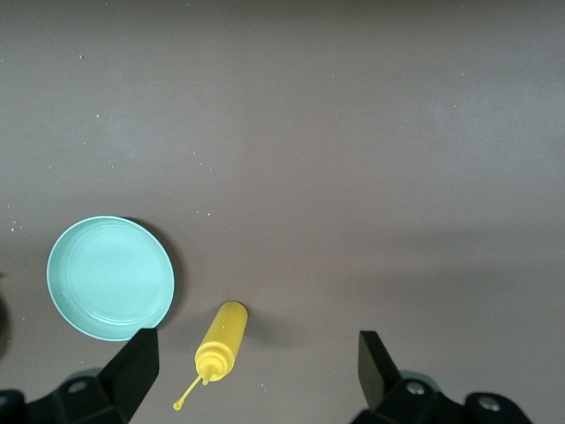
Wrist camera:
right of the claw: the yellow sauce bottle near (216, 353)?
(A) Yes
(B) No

B

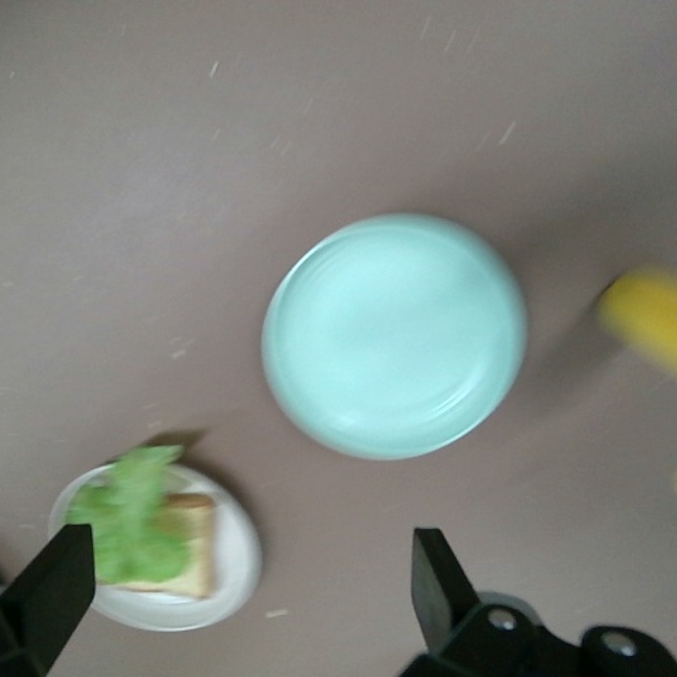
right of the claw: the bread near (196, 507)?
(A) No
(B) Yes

A

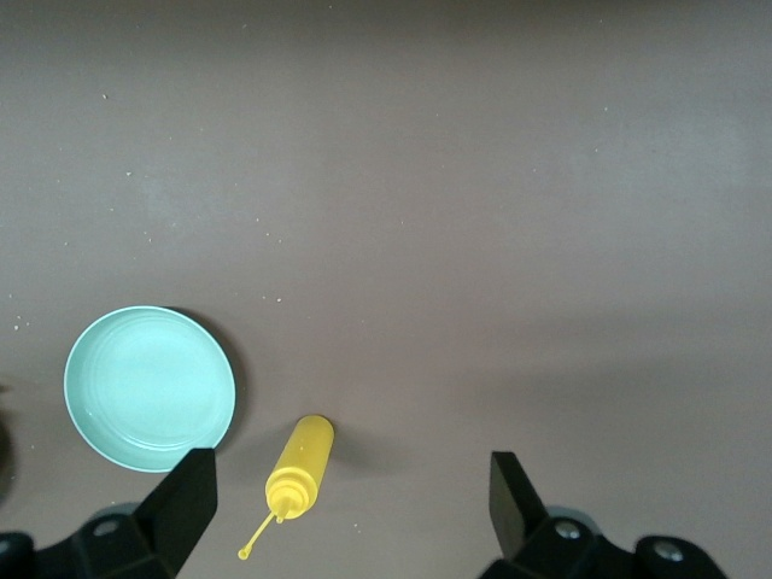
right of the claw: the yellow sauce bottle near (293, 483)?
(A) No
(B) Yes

A

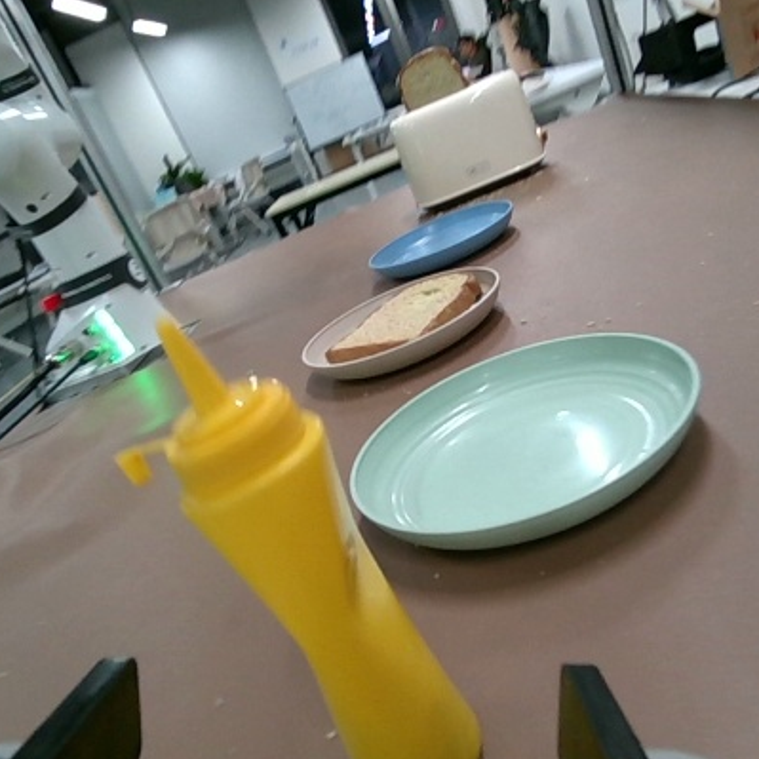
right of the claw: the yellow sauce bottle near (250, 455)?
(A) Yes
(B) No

B

